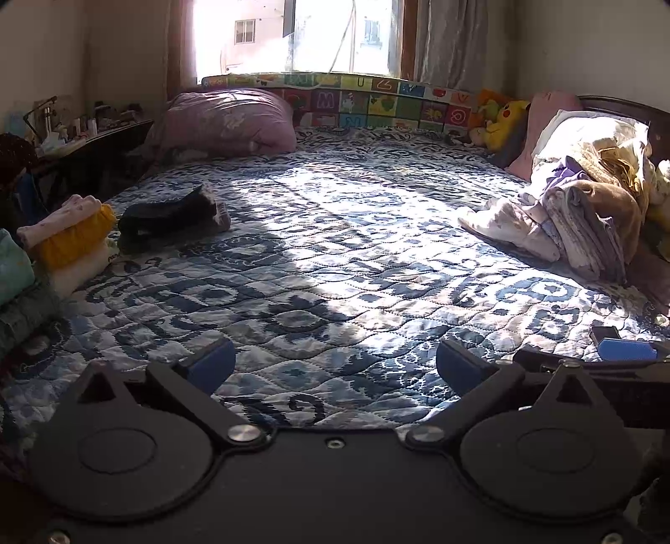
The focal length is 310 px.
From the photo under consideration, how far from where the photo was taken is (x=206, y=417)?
0.208 feet

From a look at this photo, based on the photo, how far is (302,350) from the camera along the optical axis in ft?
1.225

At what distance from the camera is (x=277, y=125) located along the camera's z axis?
1308 millimetres

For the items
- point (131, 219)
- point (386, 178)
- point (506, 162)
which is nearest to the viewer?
point (131, 219)

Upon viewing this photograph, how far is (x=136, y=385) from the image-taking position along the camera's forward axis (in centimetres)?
7.6

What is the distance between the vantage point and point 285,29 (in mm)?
1477

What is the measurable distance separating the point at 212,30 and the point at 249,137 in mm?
1017

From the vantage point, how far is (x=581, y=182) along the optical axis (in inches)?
23.56

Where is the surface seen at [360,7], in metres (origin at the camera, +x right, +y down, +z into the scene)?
(0.146, -1.608, 1.404)

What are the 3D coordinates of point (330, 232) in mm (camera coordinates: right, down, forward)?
(-13, -78, 654)

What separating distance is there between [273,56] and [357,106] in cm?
61.7

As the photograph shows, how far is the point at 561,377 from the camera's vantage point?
7.2 centimetres

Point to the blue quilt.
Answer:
[335,260]

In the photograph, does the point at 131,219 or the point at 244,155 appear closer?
the point at 131,219

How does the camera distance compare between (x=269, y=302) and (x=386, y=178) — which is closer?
(x=269, y=302)

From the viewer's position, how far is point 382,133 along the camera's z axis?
5.892ft

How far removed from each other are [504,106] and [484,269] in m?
1.700

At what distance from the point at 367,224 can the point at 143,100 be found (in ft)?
6.110
